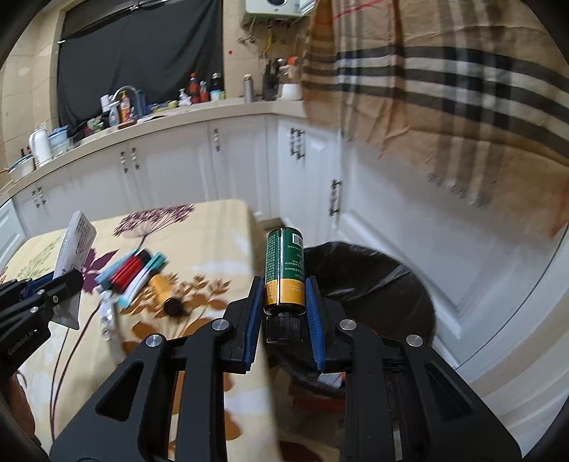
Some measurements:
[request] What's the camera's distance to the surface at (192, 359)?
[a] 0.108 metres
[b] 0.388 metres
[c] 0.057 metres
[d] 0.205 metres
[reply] c
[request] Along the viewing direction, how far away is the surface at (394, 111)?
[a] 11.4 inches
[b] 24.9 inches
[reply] a
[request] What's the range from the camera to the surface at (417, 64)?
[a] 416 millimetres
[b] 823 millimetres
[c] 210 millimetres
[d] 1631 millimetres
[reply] c
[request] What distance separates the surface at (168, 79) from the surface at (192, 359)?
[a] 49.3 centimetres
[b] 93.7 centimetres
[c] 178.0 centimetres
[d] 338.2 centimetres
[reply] c
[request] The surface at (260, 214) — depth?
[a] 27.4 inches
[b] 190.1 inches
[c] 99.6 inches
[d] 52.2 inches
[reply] d
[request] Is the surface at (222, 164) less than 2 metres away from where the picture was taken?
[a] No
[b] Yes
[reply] b
